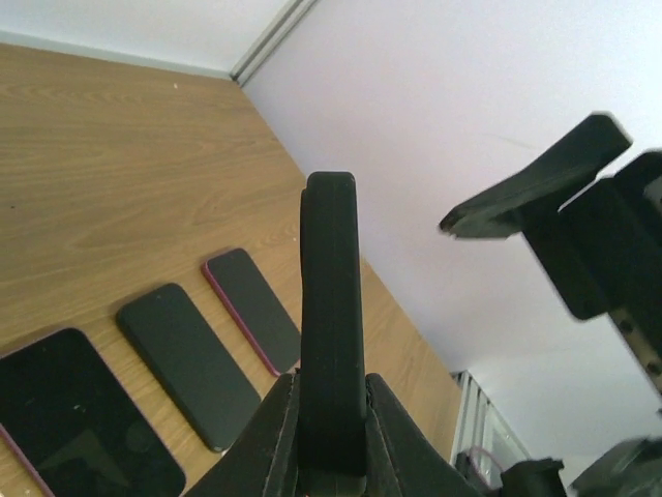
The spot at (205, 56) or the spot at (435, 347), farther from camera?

spot at (435, 347)

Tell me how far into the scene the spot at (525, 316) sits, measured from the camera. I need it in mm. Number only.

719

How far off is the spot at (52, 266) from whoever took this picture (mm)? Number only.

313

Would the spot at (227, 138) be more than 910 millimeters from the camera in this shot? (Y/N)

N.

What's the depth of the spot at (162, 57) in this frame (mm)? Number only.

616

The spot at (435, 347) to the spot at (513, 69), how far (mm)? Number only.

507

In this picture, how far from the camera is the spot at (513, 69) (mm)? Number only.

623

